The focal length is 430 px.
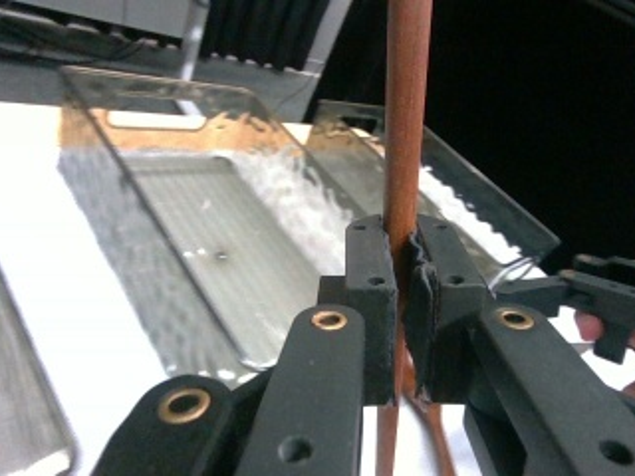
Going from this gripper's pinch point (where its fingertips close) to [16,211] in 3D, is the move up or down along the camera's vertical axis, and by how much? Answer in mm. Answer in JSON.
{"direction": "up", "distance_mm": 25}

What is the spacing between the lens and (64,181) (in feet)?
1.092

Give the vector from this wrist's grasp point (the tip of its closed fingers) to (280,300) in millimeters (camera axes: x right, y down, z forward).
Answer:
(-46, 39, 213)

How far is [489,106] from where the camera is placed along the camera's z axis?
1.191 m

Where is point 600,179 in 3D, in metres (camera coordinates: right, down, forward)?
(0.684, -0.142, 0.980)

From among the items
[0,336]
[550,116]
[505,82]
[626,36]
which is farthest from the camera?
[505,82]

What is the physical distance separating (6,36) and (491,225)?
6.217ft

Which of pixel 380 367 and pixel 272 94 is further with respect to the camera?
pixel 272 94

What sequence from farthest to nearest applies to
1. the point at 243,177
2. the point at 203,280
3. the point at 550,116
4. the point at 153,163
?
the point at 550,116, the point at 243,177, the point at 153,163, the point at 203,280

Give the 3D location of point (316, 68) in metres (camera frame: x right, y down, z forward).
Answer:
(0.000, -1.075, 2.737)

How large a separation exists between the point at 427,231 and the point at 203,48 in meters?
2.377

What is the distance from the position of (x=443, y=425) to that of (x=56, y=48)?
198.6 cm

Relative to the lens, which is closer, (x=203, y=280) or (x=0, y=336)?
(x=0, y=336)

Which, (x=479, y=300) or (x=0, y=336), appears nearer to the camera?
(x=479, y=300)

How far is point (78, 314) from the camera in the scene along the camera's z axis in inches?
10.16

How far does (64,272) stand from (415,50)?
0.874 ft

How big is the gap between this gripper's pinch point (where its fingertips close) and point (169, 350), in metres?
0.172

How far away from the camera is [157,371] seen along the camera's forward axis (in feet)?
0.816

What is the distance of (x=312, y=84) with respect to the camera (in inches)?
102.28

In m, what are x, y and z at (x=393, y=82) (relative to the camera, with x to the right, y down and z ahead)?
(0.015, -0.031, 0.083)

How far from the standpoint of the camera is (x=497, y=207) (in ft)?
1.587

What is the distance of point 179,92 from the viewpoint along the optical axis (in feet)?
1.189

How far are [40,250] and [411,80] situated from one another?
0.276 meters

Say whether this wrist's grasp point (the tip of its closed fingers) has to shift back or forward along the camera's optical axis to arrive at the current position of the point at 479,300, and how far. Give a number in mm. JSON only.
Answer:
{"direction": "back", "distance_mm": 38}

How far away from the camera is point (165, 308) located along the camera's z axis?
0.236m

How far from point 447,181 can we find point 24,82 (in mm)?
1548

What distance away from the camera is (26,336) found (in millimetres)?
159
